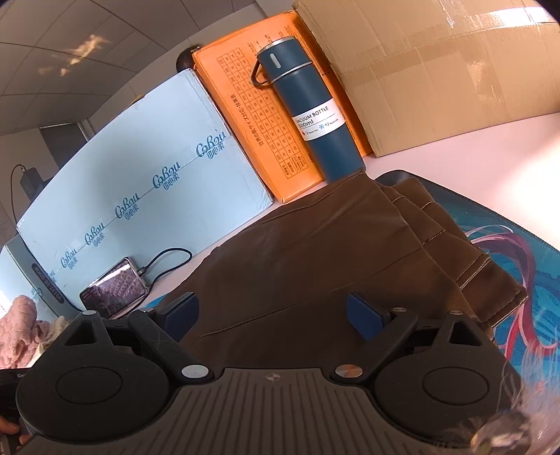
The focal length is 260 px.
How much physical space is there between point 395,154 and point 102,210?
49.1 centimetres

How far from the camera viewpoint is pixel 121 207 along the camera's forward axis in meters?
0.39

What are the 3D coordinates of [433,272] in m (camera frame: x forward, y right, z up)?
(0.121, 0.087, -0.021)

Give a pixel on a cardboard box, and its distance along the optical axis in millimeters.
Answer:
[455, 70], 238 millimeters

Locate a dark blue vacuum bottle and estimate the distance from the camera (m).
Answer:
(312, 112), 0.315 m

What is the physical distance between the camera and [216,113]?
38.0 centimetres

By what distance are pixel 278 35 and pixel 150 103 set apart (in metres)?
0.23

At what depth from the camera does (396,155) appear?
35.2 cm

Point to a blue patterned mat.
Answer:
(525,252)

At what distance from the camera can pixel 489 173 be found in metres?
0.19

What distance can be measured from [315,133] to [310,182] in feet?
0.33

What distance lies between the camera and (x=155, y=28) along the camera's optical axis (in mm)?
2250

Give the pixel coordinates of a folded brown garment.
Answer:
(315, 252)

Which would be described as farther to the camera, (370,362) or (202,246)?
(202,246)

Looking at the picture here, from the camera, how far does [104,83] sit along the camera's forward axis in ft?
8.88

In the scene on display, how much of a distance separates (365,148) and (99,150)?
0.45m

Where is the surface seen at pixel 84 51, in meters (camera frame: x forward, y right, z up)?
(1.705, -1.985, 1.920)

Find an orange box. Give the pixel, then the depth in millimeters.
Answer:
(266, 116), 372 millimeters

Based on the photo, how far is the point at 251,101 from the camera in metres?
0.36

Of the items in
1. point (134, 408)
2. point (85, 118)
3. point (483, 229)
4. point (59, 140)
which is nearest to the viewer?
point (134, 408)

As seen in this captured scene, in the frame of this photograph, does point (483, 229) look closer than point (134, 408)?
No

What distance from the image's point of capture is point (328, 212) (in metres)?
0.21
